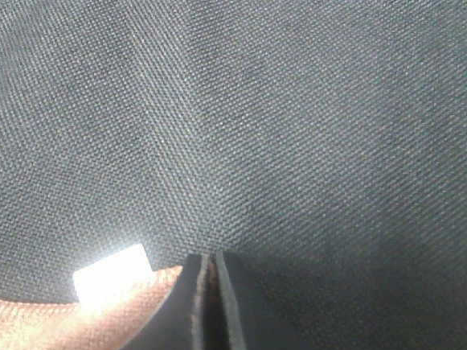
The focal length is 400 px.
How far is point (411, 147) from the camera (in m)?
0.124
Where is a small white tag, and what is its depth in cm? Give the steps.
Position in the image: (112, 269)
Opposite edges: (75, 290), (147, 257)
Apparent size = √((147 − 75)² + (290 − 257)²) = 79 px
Actual size ≈ 2.5 cm
Depth = focal length × actual size / apparent size = 400 × 2.5 / 79 = 12.7 cm
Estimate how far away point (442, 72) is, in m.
0.127
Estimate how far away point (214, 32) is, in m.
0.143
